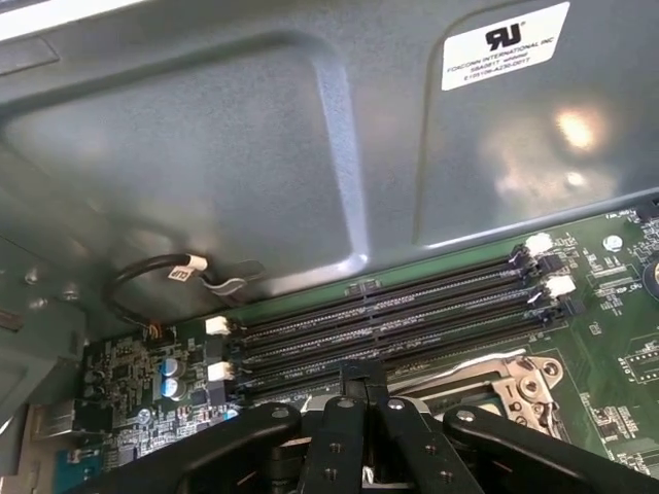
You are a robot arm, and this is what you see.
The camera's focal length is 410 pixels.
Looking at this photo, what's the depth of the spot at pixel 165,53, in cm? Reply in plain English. In camera coordinates, the spot at pixel 165,53 has a depth of 8.3 centimeters.
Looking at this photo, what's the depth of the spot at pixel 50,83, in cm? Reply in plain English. In camera coordinates, the spot at pixel 50,83 has a depth of 8.4 centimeters.
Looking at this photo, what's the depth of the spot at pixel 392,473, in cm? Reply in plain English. In camera coordinates, the spot at pixel 392,473 has a depth of 9.7 centimeters.
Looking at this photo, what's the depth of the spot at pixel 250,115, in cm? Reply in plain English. In camera coordinates, the spot at pixel 250,115 has a depth of 10.7 centimeters.
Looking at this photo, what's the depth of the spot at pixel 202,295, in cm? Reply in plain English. In camera coordinates, the spot at pixel 202,295 has a depth of 18.5 centimeters.
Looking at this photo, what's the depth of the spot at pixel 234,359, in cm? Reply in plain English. In camera coordinates, the spot at pixel 234,359 has a depth of 17.5 centimeters.
